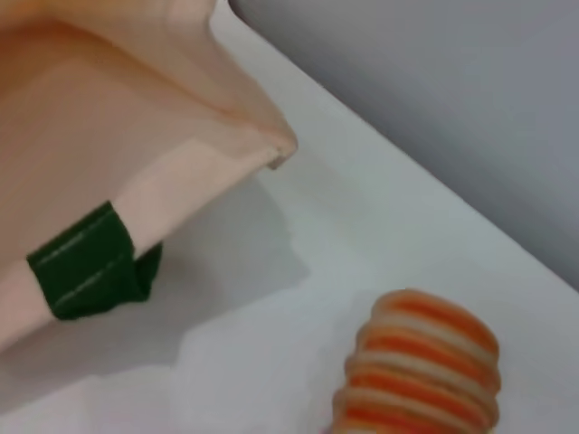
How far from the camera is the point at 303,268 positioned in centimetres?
28.0

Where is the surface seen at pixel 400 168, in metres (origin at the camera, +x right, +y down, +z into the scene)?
(0.062, -0.030, 0.327)

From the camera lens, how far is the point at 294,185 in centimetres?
31.1

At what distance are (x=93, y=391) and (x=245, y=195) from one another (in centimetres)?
12.5

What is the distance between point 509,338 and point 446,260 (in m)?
0.05

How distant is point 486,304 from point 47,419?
0.21 metres

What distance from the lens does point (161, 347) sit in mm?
249

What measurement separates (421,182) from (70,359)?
8.18 inches

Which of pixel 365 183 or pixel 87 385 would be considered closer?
pixel 87 385

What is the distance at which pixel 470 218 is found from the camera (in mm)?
310

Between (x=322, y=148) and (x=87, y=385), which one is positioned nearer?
(x=87, y=385)

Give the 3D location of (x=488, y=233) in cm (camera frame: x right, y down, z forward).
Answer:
(10.6, 0.9, 30.4)

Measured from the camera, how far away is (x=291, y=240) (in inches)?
11.37

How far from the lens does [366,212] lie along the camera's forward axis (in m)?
0.30

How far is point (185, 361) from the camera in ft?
0.81

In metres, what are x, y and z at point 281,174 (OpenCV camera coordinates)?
(-0.008, -0.025, 0.315)

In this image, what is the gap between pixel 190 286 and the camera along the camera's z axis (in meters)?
0.27

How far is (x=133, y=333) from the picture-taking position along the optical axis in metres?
0.25

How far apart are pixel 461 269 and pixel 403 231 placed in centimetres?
3.6

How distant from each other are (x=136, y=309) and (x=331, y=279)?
0.313 ft

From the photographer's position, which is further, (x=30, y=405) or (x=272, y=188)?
(x=272, y=188)
